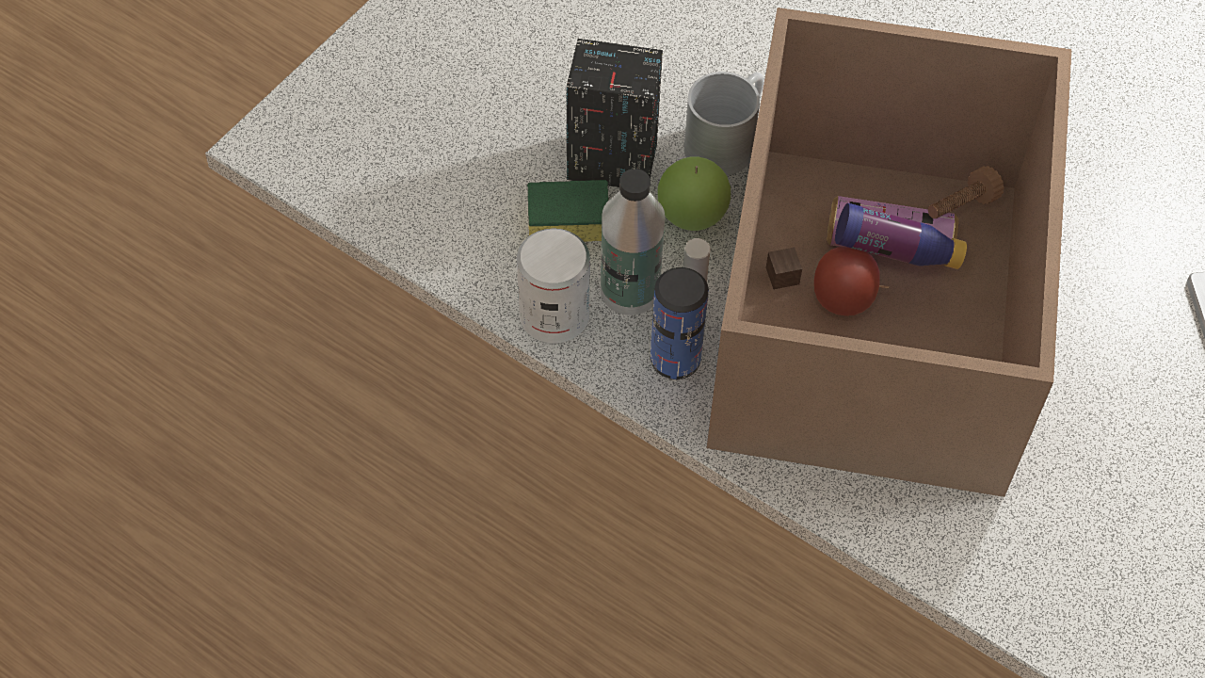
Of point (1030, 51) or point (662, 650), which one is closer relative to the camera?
point (1030, 51)

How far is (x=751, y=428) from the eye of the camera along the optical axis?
1790mm

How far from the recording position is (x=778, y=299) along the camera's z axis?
1.933 metres

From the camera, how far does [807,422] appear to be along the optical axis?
176.1cm

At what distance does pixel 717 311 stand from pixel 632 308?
0.302 feet

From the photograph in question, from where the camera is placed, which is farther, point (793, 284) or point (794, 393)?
point (793, 284)

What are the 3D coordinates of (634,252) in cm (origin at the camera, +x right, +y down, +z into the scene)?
(3.3, -8.6, 182.7)

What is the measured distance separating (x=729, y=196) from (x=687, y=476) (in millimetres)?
763

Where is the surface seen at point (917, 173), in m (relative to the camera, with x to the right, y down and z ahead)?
(0.350, -0.184, 2.026)

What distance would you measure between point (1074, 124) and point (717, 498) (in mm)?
806

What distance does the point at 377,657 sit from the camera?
8.109 ft

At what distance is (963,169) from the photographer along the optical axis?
200.6 cm

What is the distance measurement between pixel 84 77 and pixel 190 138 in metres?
0.230

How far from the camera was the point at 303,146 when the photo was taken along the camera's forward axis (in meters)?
2.039

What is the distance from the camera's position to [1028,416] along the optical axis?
1682 mm

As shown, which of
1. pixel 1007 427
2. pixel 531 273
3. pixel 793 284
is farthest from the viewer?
pixel 793 284

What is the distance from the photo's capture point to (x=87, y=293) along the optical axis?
2785 millimetres
